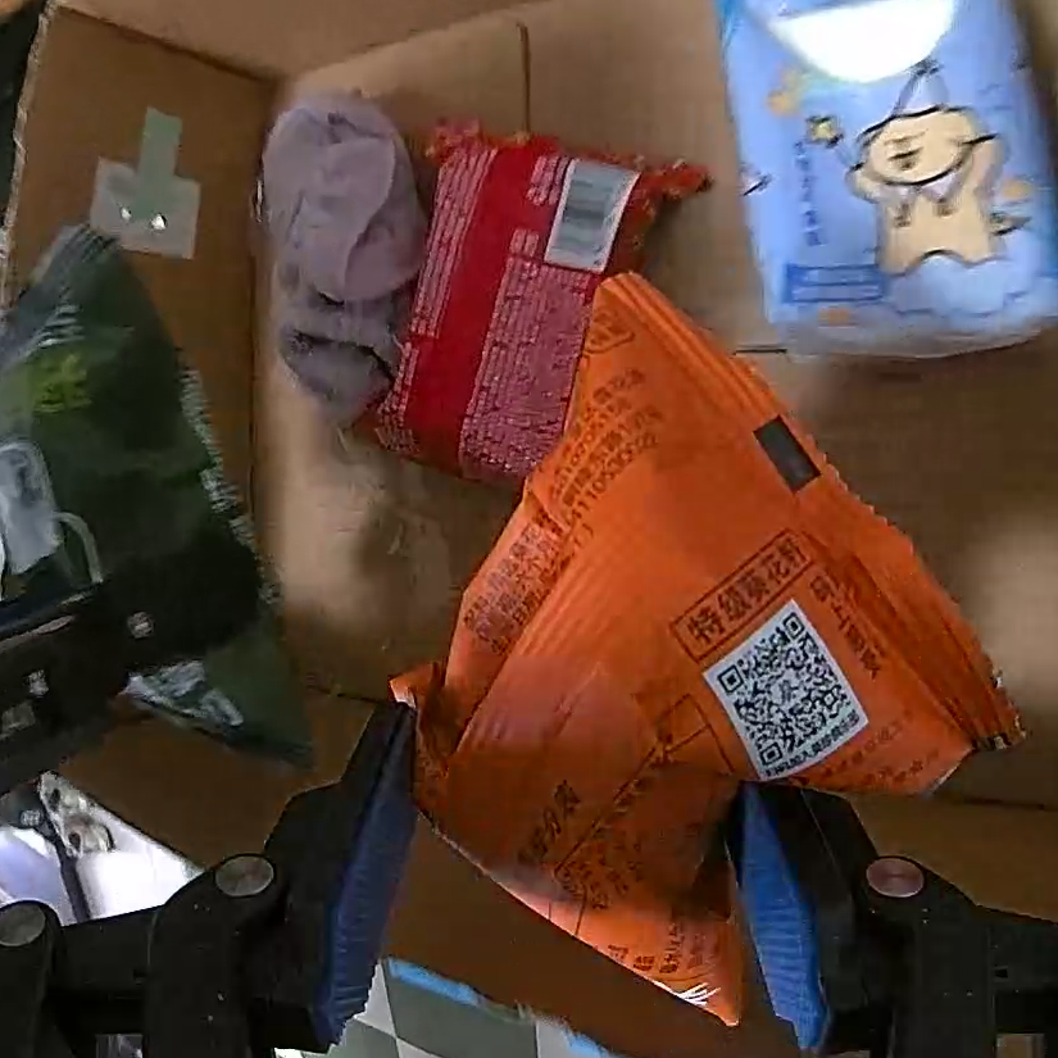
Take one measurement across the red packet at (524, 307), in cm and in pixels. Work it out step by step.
Actual span ≈ 9.2 cm
Edge pixels: (473, 477), (571, 154)
Apparent span = √((571 - 473)² + (477 - 154)²) = 338 px
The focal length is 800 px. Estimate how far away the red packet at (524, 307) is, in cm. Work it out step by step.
Distance = focal length · actual span / apparent span = 800 · 9.2 / 338 = 21.8 cm
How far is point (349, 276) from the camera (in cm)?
19.9
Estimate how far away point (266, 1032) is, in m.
0.060
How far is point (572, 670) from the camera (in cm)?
9.3
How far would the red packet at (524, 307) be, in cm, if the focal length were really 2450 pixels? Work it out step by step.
Distance = focal length · actual span / apparent span = 2450 · 9.2 / 338 = 66.7 cm
